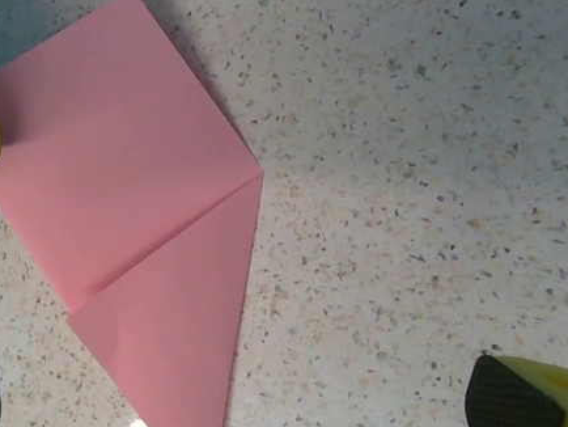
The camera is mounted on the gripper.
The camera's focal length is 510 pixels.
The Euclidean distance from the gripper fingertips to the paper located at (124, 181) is 13 cm.
